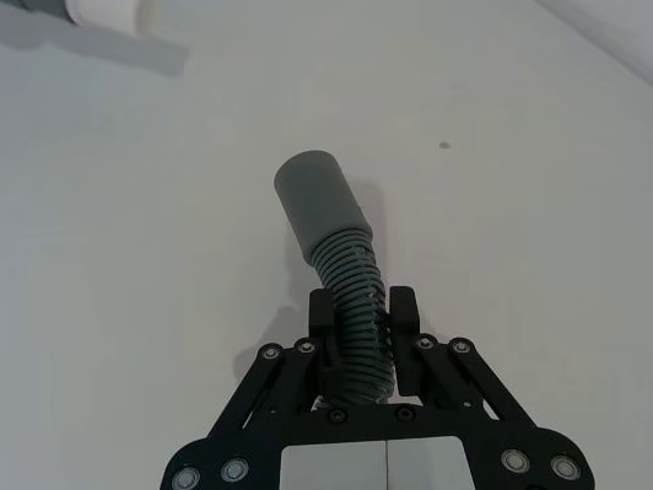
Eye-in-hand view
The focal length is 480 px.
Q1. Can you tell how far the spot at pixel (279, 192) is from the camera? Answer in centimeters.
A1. Approximately 19 cm.

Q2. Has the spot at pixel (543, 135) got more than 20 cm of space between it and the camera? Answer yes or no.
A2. Yes.

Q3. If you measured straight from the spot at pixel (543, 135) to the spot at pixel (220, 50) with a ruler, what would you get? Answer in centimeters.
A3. Best guess: 17 cm.

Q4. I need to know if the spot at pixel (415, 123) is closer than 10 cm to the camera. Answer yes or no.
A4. No.

